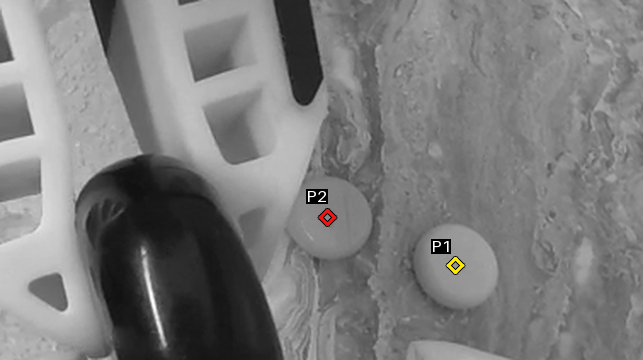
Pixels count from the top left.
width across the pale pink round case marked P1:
5 centimetres
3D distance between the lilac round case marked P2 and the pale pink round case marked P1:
8 centimetres
